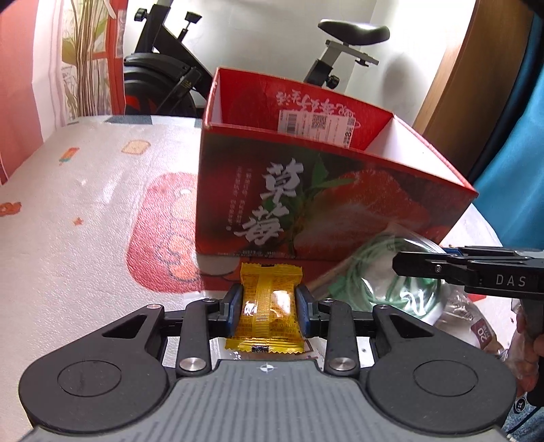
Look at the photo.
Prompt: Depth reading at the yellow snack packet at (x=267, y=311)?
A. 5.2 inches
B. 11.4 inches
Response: A

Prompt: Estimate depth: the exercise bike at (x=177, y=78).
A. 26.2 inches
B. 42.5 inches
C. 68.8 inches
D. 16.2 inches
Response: A

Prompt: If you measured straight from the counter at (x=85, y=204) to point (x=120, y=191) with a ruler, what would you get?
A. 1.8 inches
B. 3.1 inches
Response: A

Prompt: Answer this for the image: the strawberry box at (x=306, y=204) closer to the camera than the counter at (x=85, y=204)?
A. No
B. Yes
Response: B

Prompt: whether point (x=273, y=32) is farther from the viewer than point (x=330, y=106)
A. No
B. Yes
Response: B

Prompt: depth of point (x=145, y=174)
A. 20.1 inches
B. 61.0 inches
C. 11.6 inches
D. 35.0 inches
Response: C

